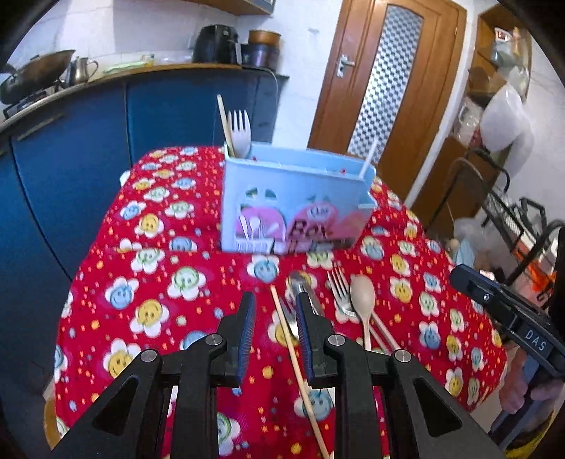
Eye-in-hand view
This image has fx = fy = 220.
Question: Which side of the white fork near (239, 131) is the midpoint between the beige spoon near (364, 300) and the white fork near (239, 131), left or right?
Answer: right

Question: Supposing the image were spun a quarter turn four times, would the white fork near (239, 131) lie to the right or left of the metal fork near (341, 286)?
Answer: left

